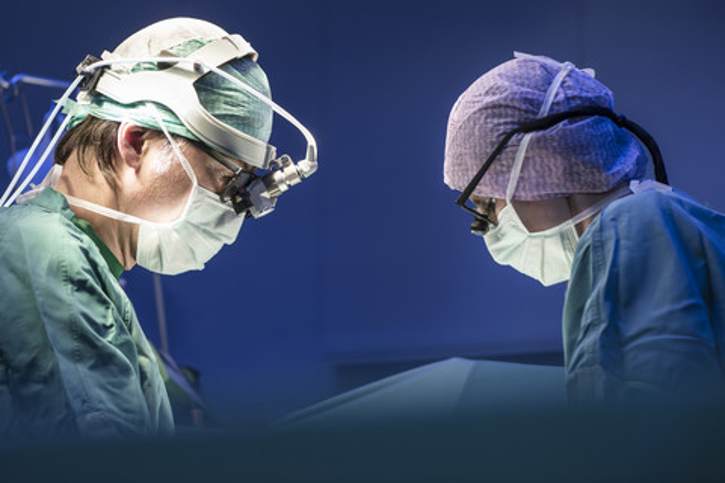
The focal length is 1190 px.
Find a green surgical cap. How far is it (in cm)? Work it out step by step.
Pixel: (209, 97)
Endpoints: (65, 109), (271, 95)
Apparent span = sqrt((271 - 65)^2 + (109 - 95)^2) = 206 px
Actual span: about 21.0 cm
Depth = focal length * actual span / apparent span = 1190 * 21.0 / 206 = 121.3 cm
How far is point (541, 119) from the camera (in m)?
1.175
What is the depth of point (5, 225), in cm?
108.4
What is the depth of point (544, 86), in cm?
120.3
